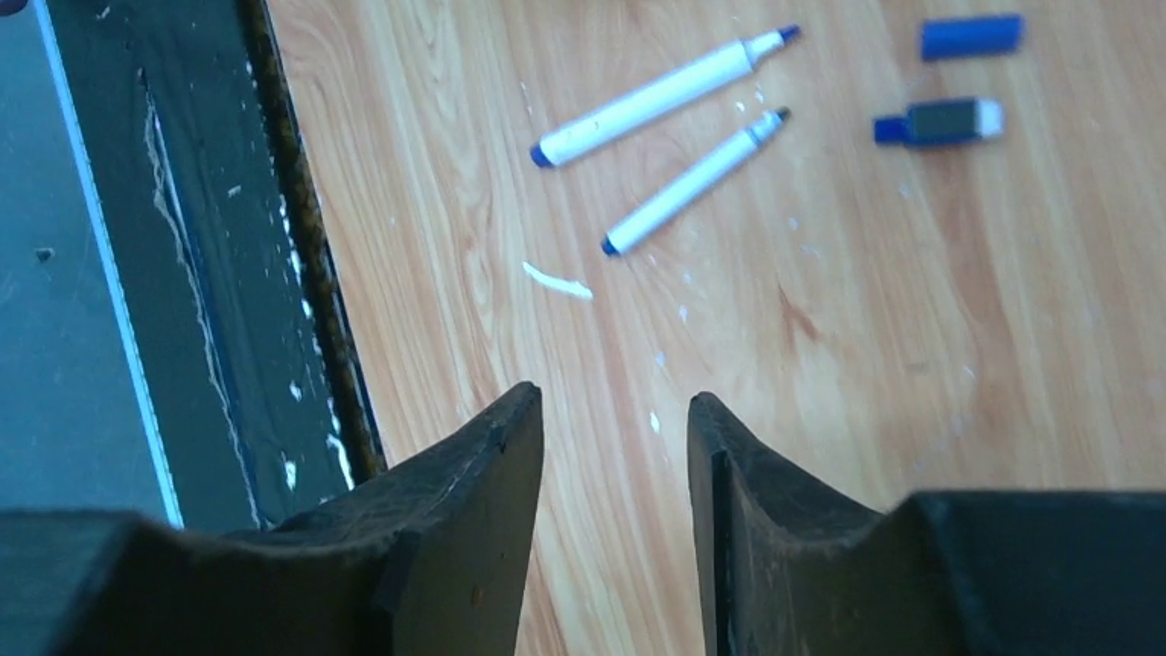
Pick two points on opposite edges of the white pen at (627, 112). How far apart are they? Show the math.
True size ≈ 11.2 cm
Edge pixels: (532, 159), (799, 29)
Size in pixels = sqrt((799 - 532)^2 + (159 - 29)^2) = 297 px
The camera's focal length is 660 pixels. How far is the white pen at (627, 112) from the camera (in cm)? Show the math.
Depth = focal length * true size / size in pixels = 660 * 11.2 / 297 = 24.9 cm
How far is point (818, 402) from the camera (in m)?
0.249
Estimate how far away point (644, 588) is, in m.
0.278
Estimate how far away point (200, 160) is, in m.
0.328
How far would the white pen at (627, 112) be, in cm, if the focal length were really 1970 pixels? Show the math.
Depth = focal length * true size / size in pixels = 1970 * 11.2 / 297 = 74.3 cm
